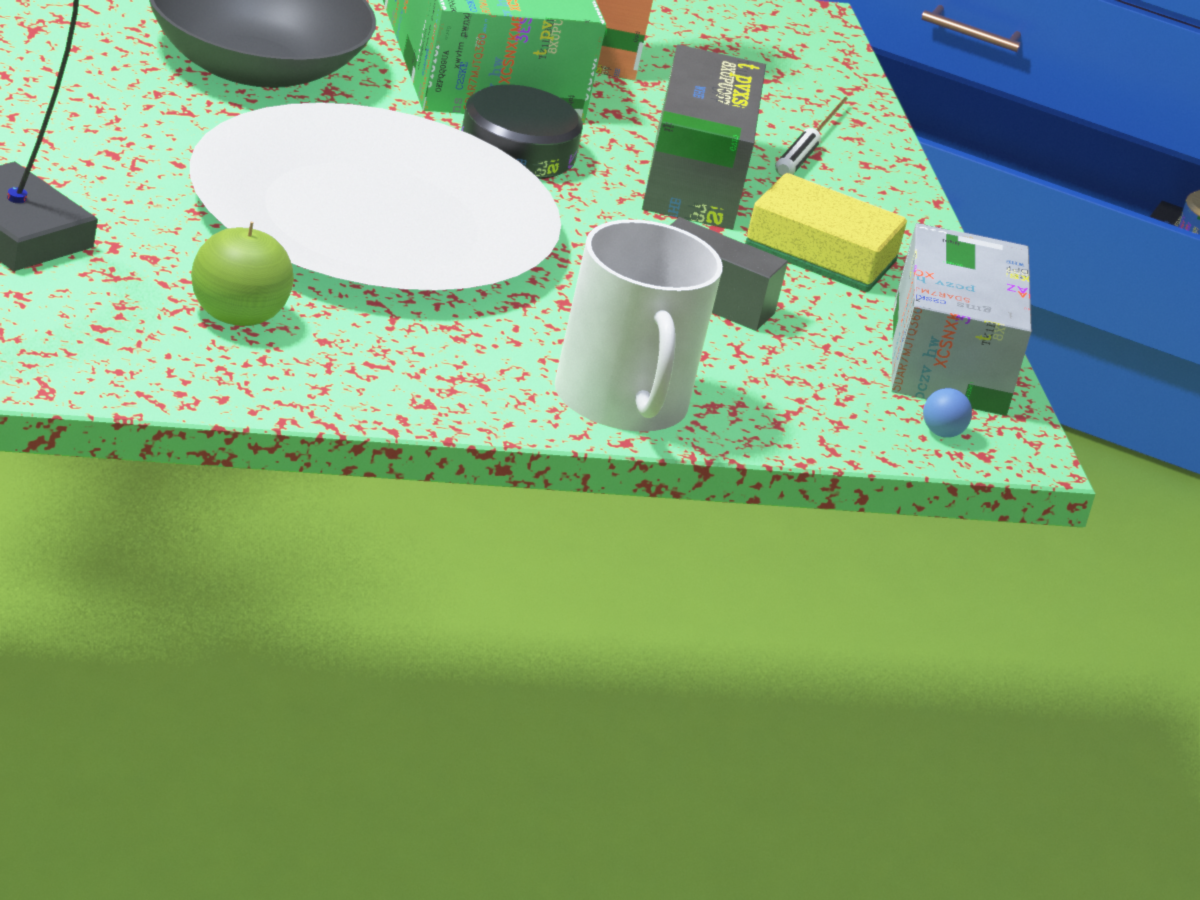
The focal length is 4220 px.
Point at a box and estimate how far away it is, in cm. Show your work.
Pixel: (705, 137)
Edges: (658, 126), (752, 147)
Apparent size = √((752 − 658)² + (147 − 126)²) = 96 px
Actual size ≈ 6.8 cm
Distance from the camera = focal length × actual size / apparent size = 4220 × 6.8 / 96 = 298.9 cm
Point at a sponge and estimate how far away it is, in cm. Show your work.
Pixel: (826, 232)
Edges: (754, 205), (896, 259)
Apparent size = √((896 − 754)² + (259 − 205)²) = 152 px
Actual size ≈ 10.8 cm
Distance from the camera = focal length × actual size / apparent size = 4220 × 10.8 / 152 = 299.8 cm
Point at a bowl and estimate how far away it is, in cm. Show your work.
Pixel: (267, 37)
Edges: (173, 44), (365, 44)
Apparent size = 365 − 173 = 192 px
Actual size ≈ 14.5 cm
Distance from the camera = focal length × actual size / apparent size = 4220 × 14.5 / 192 = 318.7 cm
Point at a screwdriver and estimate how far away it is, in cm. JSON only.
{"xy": [803, 146], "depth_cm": 309.7}
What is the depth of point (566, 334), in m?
2.740
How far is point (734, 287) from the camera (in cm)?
286.9
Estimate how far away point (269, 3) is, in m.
3.117
